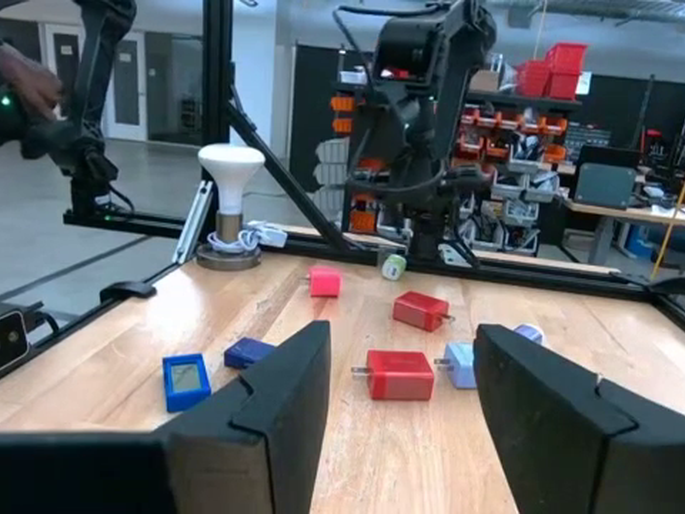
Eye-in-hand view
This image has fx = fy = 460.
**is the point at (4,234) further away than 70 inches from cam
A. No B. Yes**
B.

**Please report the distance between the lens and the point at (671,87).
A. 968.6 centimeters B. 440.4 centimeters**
B.

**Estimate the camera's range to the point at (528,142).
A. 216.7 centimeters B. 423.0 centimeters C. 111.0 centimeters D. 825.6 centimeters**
A.

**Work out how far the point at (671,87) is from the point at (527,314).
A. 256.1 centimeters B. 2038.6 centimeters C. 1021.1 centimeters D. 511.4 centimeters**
D.

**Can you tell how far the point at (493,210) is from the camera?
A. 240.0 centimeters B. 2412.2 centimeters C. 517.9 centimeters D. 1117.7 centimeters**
A.

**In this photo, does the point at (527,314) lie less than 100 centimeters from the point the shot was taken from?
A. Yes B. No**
A.

